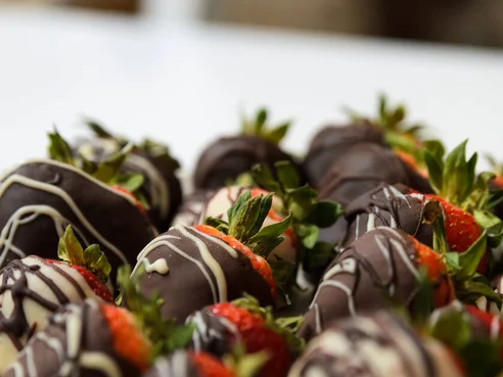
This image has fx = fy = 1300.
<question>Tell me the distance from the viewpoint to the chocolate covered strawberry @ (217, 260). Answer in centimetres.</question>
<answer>roughly 38 cm</answer>
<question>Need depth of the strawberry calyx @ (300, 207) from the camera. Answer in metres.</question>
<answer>roughly 0.44 m</answer>
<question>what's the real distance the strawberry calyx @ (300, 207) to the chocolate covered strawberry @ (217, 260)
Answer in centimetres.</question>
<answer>roughly 7 cm</answer>
